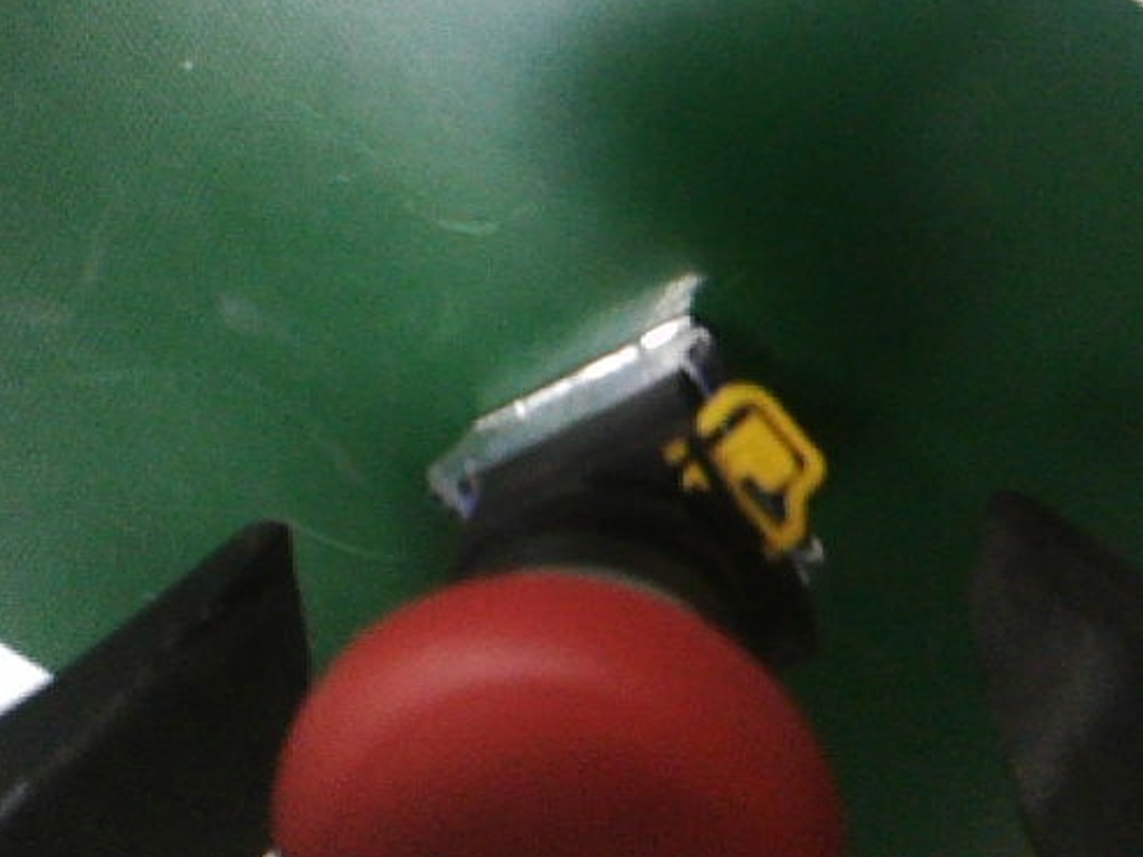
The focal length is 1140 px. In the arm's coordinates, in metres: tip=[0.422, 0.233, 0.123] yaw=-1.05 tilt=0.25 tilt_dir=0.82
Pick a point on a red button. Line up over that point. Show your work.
Red button: at (533, 721)
Spot straight below the gripper: (656, 600)
Error right in the image ≈ -0.005 m
Error up in the image ≈ 0.009 m, after correcting for the viewing angle (in raw pixels, the point is below the landing spot)
Image right, in the arm's axes = (cos(yaw), sin(yaw)) = (cos(-1.05), sin(-1.05)) = (0.498, -0.867)
Image up, in the arm's axes = (-sin(yaw), cos(yaw)) = (0.867, 0.498)
Move = error right × image right + error up × image up = -0.005 × (0.498, -0.867) + 0.009 × (0.867, 0.498) = (0.005, 0.009) m
Target = tip + move = (0.422, 0.233) + (0.005, 0.009) = (0.427, 0.242) m
Distance to move = √(0.005² + 0.009²) = 0.010 m
Already lined up (within 0.02 m)? 0.010 < 0.02, so yes
